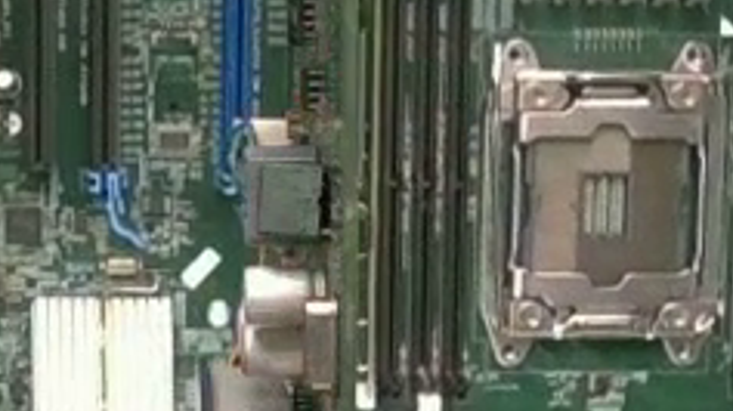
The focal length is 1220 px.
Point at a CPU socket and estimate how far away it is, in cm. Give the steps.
Pixel: (604, 165)
Edge pixels: (601, 336), (605, 71)
Size in pixels = sqrt((605 - 601)^2 + (336 - 71)^2) = 265 px
Actual size: about 8.4 cm
Distance from the camera = focal length * actual size / size in pixels = 1220 * 8.4 / 265 = 38.7 cm
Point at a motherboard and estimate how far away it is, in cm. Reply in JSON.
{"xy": [570, 66], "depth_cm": 38.0}
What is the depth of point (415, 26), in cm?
37.7
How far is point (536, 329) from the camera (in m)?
0.382
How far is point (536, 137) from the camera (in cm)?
37.8
